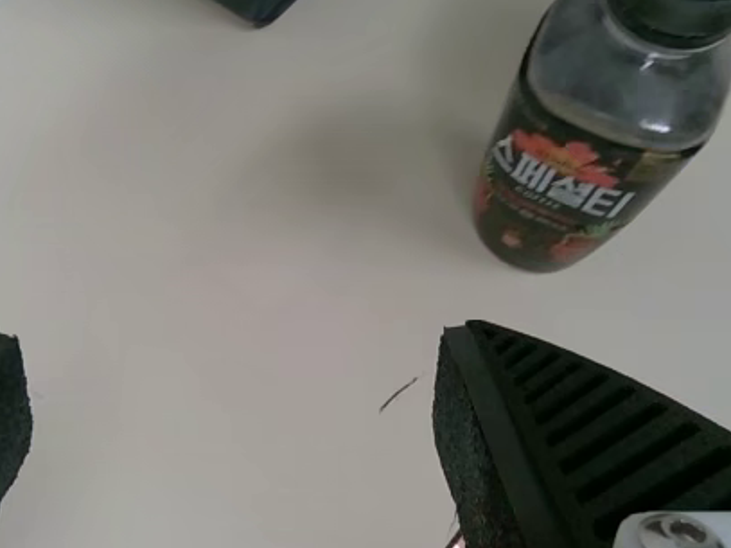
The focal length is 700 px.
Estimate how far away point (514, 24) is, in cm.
38.5
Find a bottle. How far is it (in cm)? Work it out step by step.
Location: (591, 130)
Edges: (526, 51), (715, 125)
Size in the image = √((715 − 526)² + (125 − 51)²) = 203 px
Real size ≈ 6.5 cm
Distance = focal length × real size / size in the image = 700 × 6.5 / 203 = 22.4 cm
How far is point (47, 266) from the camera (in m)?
0.344
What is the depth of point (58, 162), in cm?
36.5
